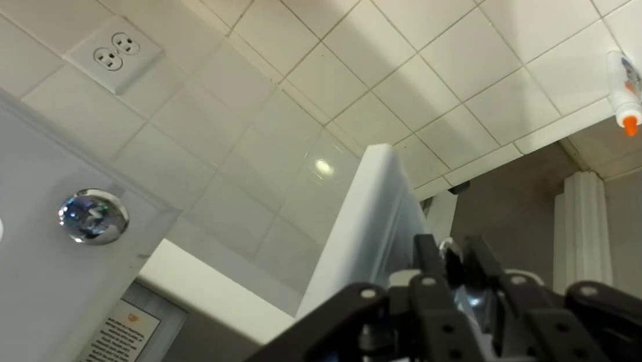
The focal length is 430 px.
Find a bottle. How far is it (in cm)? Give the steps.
Location: (624, 83)
Endpoints: (609, 95), (640, 91)
Span in the image = √((640 - 609)² + (95 - 91)²) = 31 px
Actual span ≈ 3.7 cm
Distance from the camera = focal length · actual span / span in the image = 430 · 3.7 / 31 = 51.3 cm
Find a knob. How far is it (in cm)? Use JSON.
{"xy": [94, 215], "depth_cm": 22.6}
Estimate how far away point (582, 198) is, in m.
1.857
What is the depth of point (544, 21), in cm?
57.3
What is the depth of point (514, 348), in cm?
11.4
